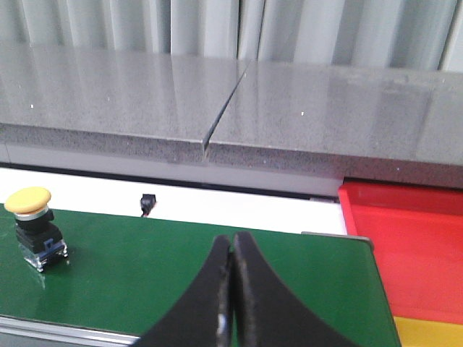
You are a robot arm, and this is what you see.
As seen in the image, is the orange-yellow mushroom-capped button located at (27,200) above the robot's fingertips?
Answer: Yes.
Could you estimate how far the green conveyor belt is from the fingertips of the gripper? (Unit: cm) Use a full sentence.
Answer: The straight-line distance between the gripper tips and the green conveyor belt is 26.5 cm.
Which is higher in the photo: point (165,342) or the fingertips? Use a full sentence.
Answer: The fingertips are higher in the photo.
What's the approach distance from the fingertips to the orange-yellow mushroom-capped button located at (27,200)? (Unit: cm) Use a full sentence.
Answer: In the gripper's forward direction, the gap from the tips to the orange-yellow mushroom-capped button located at (27,200) measures 19.6 cm.
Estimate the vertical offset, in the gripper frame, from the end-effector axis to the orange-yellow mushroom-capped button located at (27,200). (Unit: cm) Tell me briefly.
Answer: Move 7.2 cm down.
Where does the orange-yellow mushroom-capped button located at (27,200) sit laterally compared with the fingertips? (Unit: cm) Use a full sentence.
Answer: The left-right offset of the orange-yellow mushroom-capped button located at (27,200) with respect to the end effector is 18.4 cm left.
